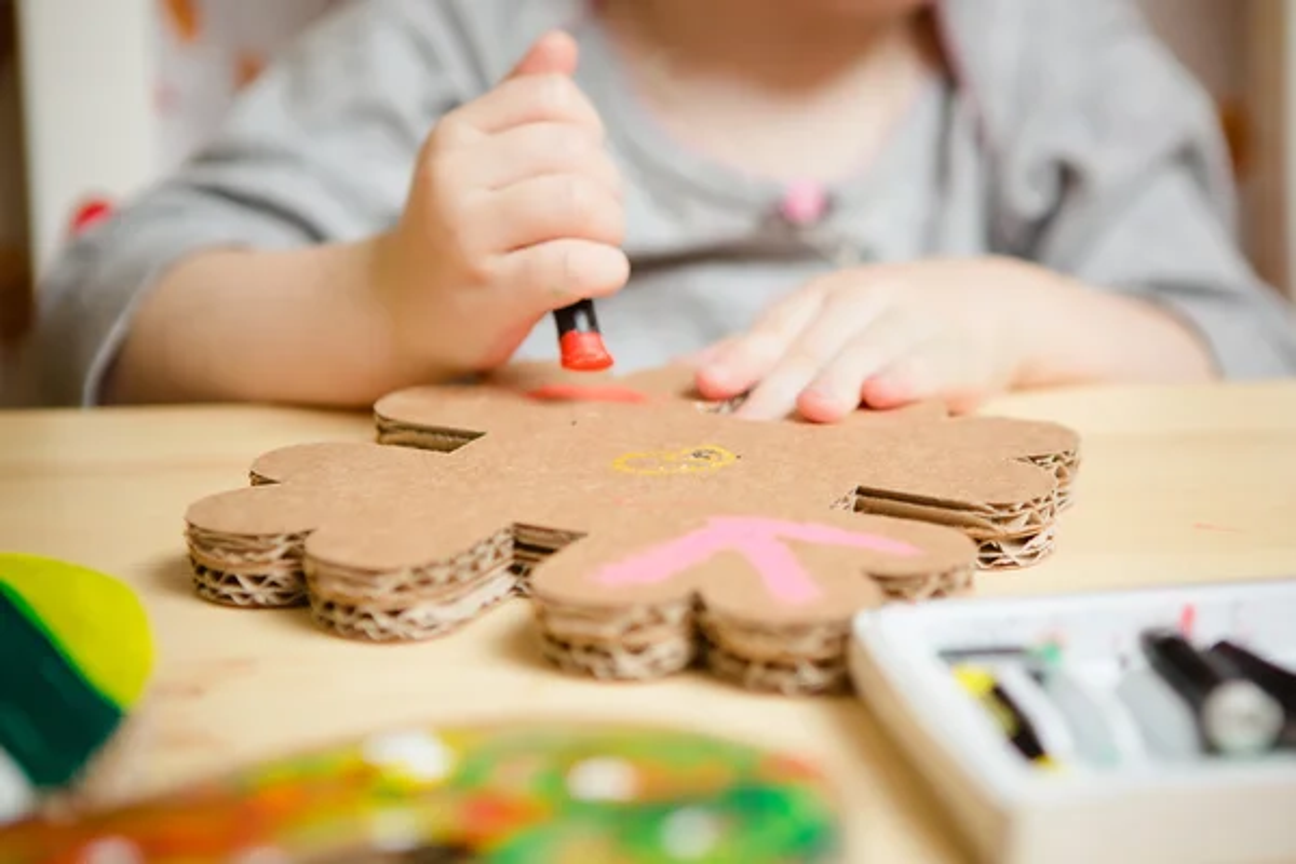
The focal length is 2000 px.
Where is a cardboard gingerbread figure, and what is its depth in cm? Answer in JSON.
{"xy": [636, 525], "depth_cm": 48.1}
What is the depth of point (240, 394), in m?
0.720
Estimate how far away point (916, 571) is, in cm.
45.6
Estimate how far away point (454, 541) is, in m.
0.470
